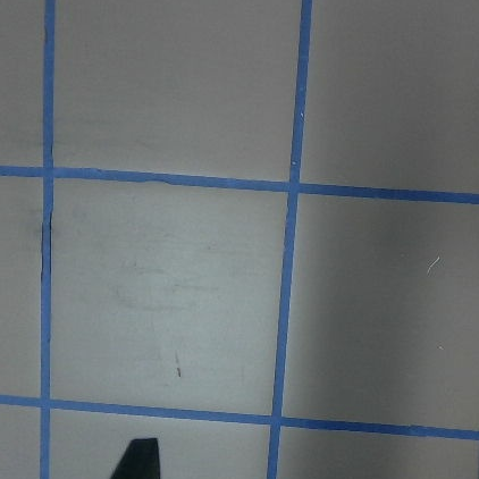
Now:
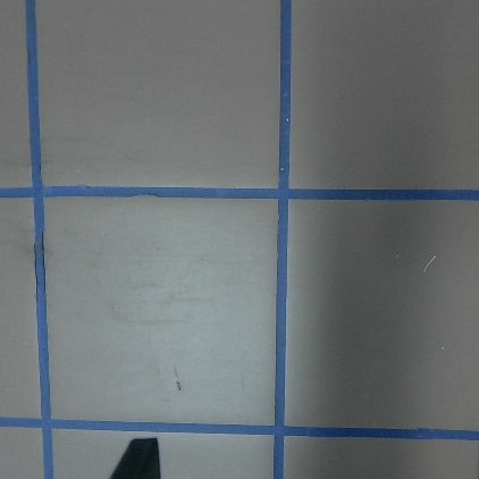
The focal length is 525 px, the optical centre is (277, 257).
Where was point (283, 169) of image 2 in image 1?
[294, 163]
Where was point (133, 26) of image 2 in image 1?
[153, 12]
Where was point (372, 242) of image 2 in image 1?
[378, 240]
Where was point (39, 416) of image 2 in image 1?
[38, 395]
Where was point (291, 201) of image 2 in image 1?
[300, 195]
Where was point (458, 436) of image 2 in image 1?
[450, 435]
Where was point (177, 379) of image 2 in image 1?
[178, 366]
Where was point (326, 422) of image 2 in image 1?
[322, 415]
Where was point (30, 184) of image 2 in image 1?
[40, 164]
